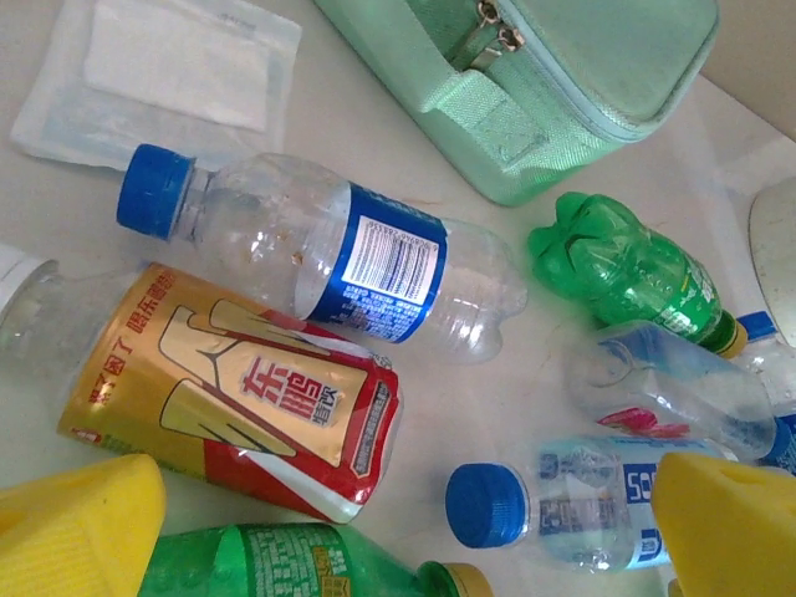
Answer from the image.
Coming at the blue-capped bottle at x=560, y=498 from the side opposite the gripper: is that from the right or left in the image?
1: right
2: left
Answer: 1
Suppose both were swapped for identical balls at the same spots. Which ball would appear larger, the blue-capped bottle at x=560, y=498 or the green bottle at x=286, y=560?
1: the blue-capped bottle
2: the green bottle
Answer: 2
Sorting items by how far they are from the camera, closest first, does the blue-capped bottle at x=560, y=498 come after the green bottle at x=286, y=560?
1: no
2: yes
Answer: 2
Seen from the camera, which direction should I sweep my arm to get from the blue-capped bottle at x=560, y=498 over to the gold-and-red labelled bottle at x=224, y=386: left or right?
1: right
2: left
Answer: 2
